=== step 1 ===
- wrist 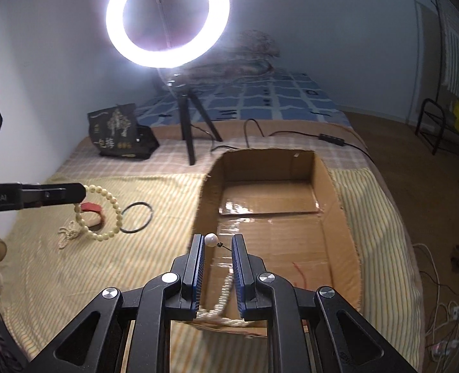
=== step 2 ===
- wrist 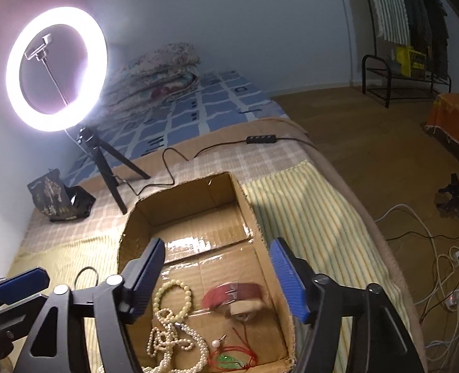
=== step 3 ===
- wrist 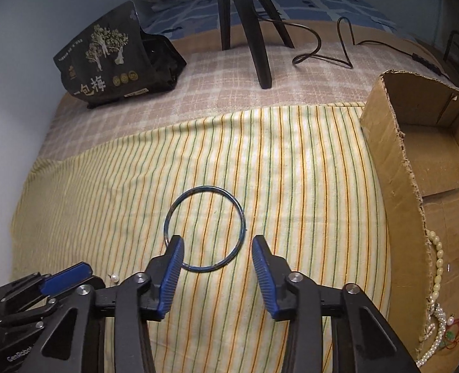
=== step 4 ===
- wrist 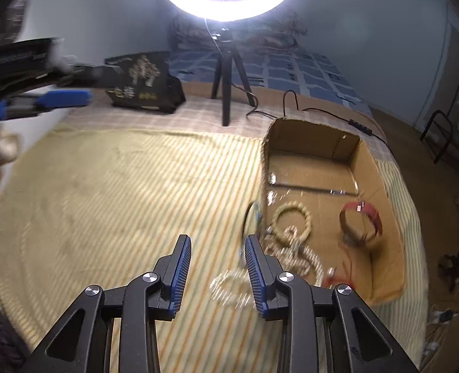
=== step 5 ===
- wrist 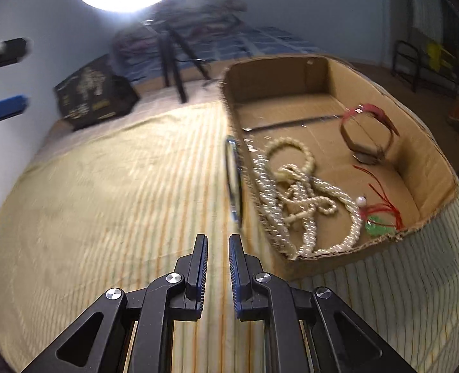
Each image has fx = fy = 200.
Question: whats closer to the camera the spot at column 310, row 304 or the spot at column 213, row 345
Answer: the spot at column 310, row 304

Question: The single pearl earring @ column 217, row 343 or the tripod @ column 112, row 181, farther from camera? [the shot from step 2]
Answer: the tripod

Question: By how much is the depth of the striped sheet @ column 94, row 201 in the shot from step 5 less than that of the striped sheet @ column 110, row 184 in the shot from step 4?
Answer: 71 mm

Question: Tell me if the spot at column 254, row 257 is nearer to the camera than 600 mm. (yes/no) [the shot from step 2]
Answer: yes

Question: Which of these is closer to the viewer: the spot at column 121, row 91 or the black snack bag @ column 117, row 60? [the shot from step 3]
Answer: the black snack bag @ column 117, row 60

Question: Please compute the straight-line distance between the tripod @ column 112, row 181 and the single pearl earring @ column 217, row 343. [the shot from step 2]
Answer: approx. 362 mm

